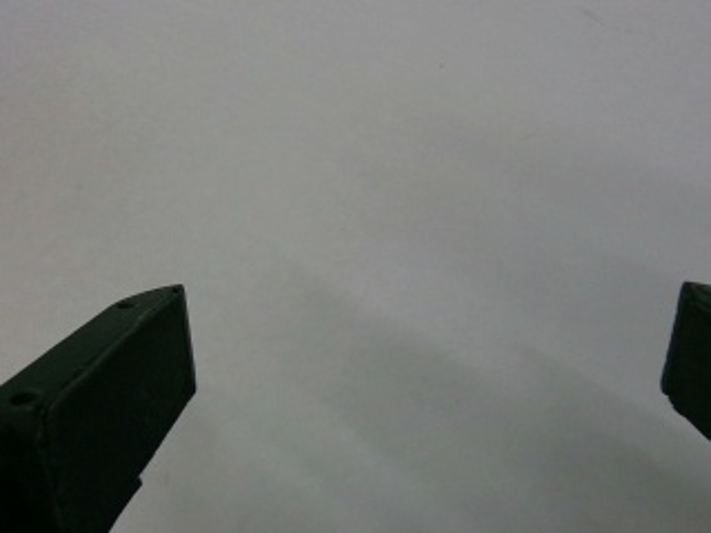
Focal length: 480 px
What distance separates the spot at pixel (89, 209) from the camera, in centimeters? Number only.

16.9

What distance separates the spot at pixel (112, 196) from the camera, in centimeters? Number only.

17.1

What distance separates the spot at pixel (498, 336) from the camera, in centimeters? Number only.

12.9

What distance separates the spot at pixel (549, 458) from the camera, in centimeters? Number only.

11.2

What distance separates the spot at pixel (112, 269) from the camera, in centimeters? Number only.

15.5

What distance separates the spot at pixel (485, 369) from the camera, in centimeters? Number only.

12.5

